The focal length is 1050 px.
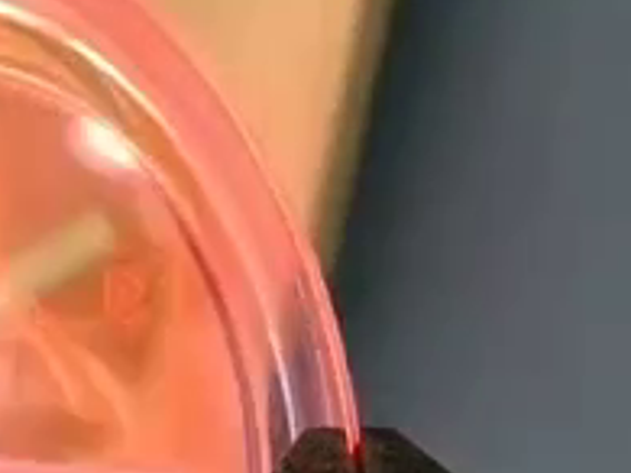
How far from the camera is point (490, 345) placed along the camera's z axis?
0.265 m

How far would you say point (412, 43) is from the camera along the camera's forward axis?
0.903ft

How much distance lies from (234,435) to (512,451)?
148mm

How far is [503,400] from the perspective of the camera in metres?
0.264

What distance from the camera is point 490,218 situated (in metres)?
0.264

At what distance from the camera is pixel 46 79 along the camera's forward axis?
0.453 ft

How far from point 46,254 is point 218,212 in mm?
27

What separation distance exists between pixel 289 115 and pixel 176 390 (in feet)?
0.423

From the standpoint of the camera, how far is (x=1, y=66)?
140mm

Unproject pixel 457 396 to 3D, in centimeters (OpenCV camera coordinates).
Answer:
(3.6, 4.2, 27.0)

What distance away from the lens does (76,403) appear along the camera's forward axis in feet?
0.455

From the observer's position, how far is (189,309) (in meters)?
0.132

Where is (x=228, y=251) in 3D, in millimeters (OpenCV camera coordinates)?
(-11, 2, 130)

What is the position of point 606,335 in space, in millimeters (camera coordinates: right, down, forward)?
(69, 24, 249)

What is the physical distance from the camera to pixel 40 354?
14.1 centimetres
